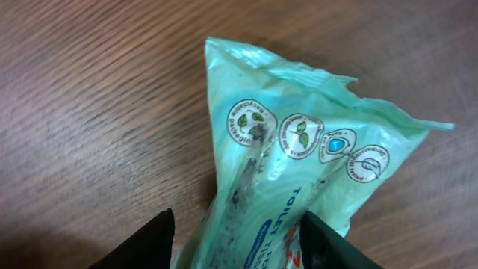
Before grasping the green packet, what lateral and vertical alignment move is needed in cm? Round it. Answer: right: 3 centimeters, up: 4 centimeters
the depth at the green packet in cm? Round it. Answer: roughly 8 centimeters
